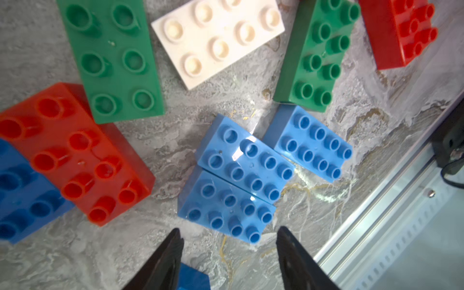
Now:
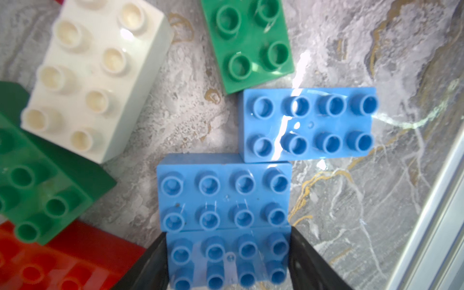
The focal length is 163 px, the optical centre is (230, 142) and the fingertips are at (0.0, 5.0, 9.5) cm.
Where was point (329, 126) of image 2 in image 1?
[324, 154]
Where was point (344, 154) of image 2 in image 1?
[323, 175]
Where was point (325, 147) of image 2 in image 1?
[319, 164]
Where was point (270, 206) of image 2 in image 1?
[271, 186]
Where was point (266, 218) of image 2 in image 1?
[267, 193]
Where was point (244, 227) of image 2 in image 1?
[253, 191]
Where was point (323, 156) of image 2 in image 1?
[313, 170]
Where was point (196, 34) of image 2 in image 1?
[279, 50]
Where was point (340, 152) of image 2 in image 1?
[322, 173]
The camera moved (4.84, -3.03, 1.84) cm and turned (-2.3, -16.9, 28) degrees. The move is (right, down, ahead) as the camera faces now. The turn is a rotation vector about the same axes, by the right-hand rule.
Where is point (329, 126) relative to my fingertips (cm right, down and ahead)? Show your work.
In image 1: (324, 154)
Lens distortion: small
Corrected for the turn = (324, 154) rotated by (2.3, 16.9, -28) degrees = (393, 79)
Parallax in x = 393 - 329 = 64 px
Pixels from centre = 393 - 230 = 163 px
Depth = (focal length * move right - pixels from centre * move ahead) / parallax = (163 * 4.84 - 163 * 1.84) / 64 = (788.92 - 299.92) / 64 = 489 / 64 = 7.6 cm
Right of the camera = (x - centre x) * depth / focal length = (329 - 230) * 7.6 / 163 = 4.6 cm
Down from the camera = (y - centre y) * depth / focal length = (126 - 142) * 7.6 / 163 = -0.7 cm
From the fingertips = (right, down, depth) - fingertips = (4.6, -0.7, 7.6) - (0.0, 5.0, 9.5) = (4.6, -5.7, -1.9) cm
Would closing now pinch that exact spot? no
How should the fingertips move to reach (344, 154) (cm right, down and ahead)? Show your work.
In image 1: (323, 175)
Lens distortion: small
Corrected for the turn = (323, 175) rotated by (2.3, 16.9, -28) degrees = (405, 103)
Parallax in x = 405 - 344 = 61 px
Pixels from centre = 405 - 230 = 175 px
Depth = (focal length * move right - pixels from centre * move ahead) / parallax = (163 * 4.84 - 175 * 1.84) / 61 = (788.92 - 322) / 61 = 466.92 / 61 = 7.7 cm
Right of the camera = (x - centre x) * depth / focal length = (344 - 230) * 7.7 / 163 = 5.4 cm
Down from the camera = (y - centre y) * depth / focal length = (154 - 142) * 7.7 / 163 = 0.6 cm
From the fingertips = (right, down, depth) - fingertips = (5.4, 0.6, 7.7) - (0.0, 5.0, 9.5) = (5.4, -4.4, -1.8) cm
Would closing now pinch that exact spot? no
